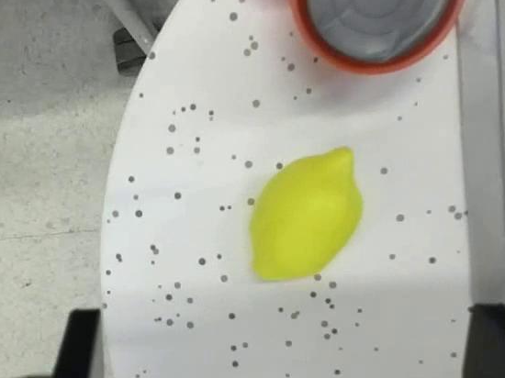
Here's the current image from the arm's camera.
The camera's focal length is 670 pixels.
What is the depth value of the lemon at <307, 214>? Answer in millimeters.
About 258 mm.

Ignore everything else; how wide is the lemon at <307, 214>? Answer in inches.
About 1.7 in.

